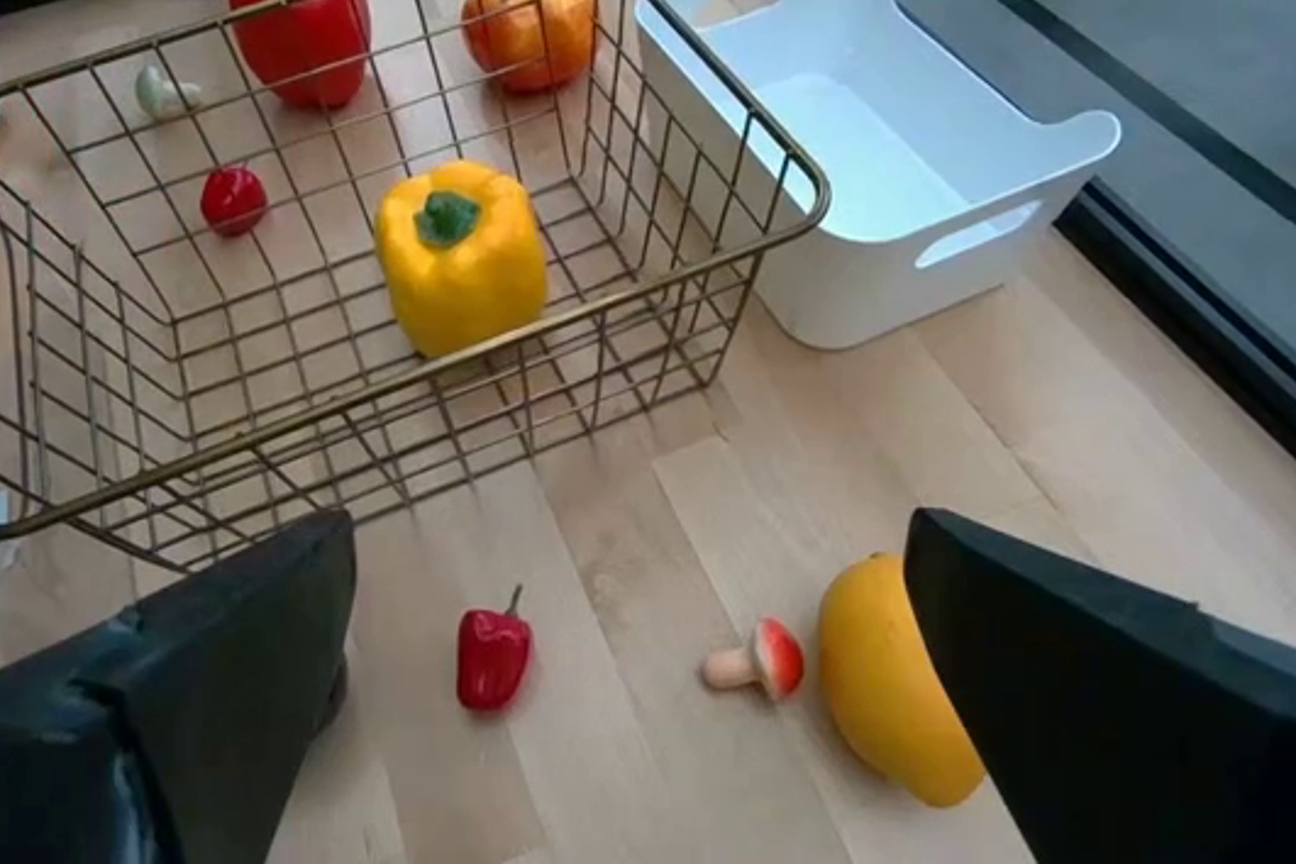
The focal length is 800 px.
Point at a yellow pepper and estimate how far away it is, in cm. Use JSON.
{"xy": [460, 245], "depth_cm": 32.5}
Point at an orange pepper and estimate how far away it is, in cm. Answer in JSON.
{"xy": [501, 30], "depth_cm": 44.7}
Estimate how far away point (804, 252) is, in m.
0.325
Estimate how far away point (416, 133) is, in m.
0.478
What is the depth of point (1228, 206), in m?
1.568
